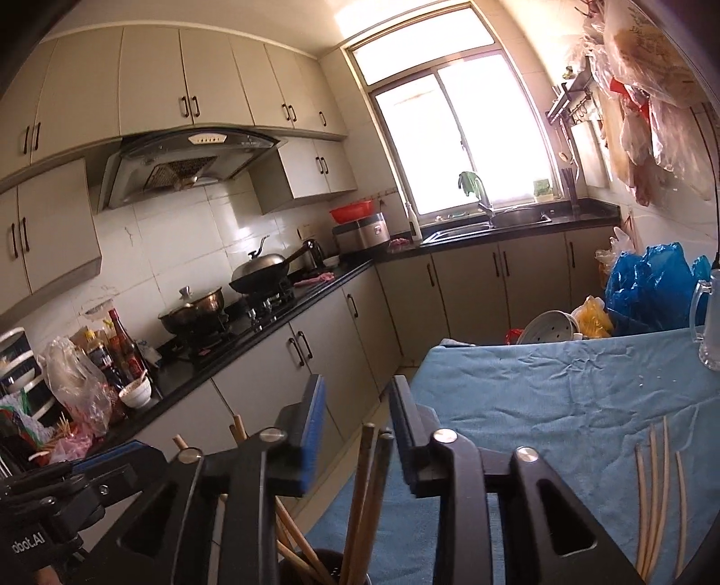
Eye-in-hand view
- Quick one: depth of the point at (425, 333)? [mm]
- That's 1676 mm.
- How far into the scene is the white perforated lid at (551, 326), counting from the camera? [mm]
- Around 702 mm.
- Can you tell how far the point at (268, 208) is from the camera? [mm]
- Roughly 1601 mm from the viewpoint.
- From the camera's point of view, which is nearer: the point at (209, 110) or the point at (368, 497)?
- The point at (368, 497), it seems.
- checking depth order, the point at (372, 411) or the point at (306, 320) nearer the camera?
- The point at (306, 320) is nearer.
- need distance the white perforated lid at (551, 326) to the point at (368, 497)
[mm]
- Estimated: 838 mm.
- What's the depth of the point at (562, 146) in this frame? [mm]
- The depth is 1098 mm.
